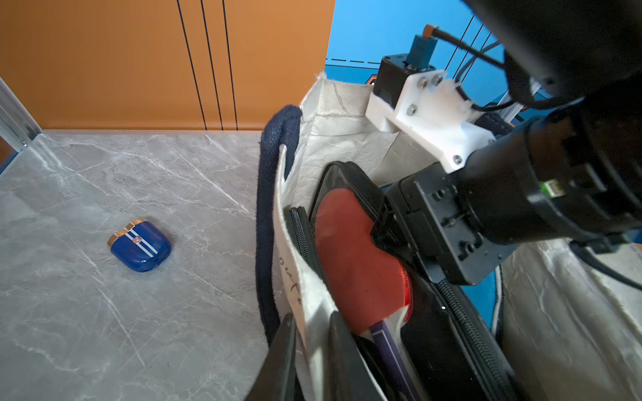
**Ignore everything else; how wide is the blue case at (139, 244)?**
68 mm

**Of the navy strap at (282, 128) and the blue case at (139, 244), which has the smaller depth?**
The navy strap

